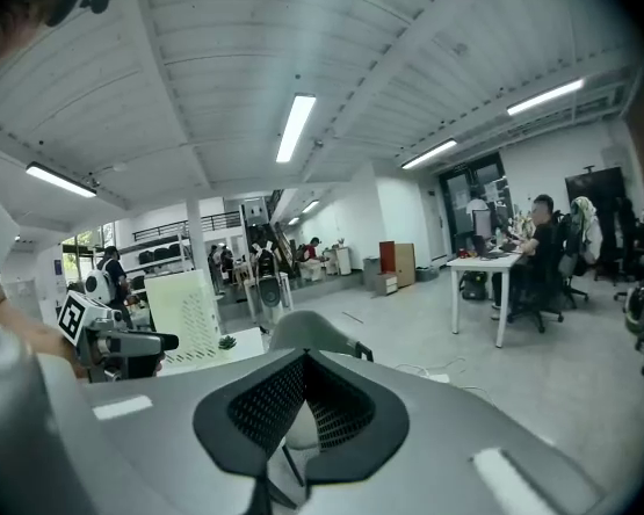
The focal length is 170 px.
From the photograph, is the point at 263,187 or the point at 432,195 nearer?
the point at 263,187

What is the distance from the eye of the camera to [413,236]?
3.901 metres

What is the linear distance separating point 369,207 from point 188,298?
3866 mm

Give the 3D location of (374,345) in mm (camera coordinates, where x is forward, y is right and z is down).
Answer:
(1734, 573, 935)

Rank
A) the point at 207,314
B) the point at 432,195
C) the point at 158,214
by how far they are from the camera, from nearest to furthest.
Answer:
the point at 207,314 → the point at 432,195 → the point at 158,214

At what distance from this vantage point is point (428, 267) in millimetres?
3722

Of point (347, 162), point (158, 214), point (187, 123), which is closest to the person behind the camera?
point (187, 123)

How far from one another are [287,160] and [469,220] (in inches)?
181.93

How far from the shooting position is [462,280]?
240.3 cm

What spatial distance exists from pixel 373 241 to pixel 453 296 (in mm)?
2523

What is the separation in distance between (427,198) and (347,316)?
374.7 cm

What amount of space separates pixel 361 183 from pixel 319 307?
291.2 cm

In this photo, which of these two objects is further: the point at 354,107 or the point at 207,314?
the point at 354,107

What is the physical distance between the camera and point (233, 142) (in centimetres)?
212.7

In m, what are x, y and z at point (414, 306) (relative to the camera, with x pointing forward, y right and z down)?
(2.440, 1.405, 0.727)

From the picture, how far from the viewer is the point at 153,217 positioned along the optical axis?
5571 mm

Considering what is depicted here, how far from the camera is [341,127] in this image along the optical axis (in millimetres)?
2095

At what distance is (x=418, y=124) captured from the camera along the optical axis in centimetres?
239.2

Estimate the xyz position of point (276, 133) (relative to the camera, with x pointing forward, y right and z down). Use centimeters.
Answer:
(222.3, -62.8, -180.7)

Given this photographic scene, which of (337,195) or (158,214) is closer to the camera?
(337,195)

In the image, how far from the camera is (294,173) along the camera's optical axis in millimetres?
3687

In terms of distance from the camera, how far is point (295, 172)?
3641mm

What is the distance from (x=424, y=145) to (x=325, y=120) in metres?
2.136
